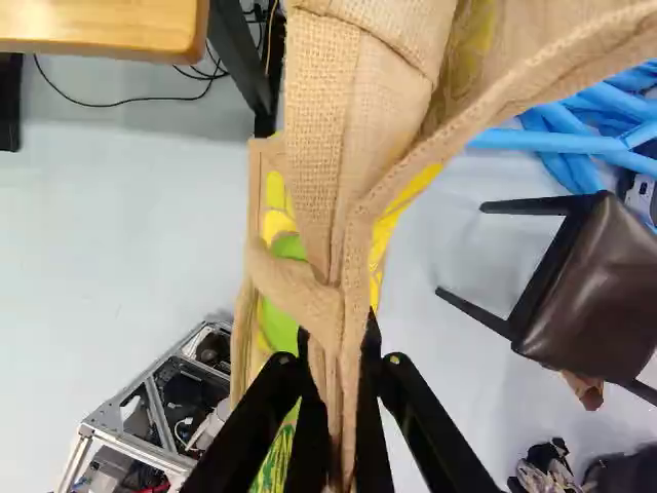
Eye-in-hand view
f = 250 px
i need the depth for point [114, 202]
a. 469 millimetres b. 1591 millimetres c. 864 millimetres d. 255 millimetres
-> c
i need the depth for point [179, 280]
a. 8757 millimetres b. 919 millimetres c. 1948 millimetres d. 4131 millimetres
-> b
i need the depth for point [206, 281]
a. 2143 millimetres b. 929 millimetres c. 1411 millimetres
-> b
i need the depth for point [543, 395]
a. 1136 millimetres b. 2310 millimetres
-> a
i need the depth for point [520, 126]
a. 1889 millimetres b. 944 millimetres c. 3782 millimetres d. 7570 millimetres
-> b
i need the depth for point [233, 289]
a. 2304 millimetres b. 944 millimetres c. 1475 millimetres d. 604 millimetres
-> b
